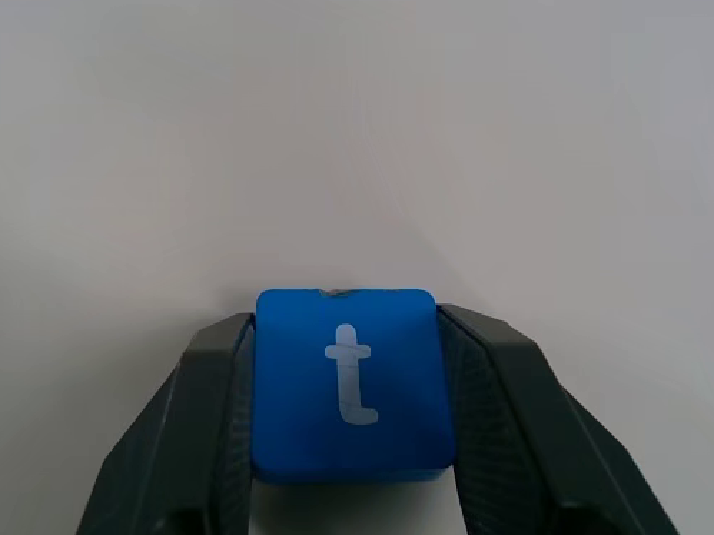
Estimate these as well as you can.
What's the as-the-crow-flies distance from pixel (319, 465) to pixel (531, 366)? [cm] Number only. 3.4
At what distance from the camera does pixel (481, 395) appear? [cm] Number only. 7.6
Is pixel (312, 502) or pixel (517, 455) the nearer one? pixel (517, 455)
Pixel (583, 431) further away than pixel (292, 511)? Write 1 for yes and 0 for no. 0
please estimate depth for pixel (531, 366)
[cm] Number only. 7.3
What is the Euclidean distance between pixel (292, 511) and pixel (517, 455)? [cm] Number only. 4.9
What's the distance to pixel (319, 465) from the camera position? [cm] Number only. 8.4
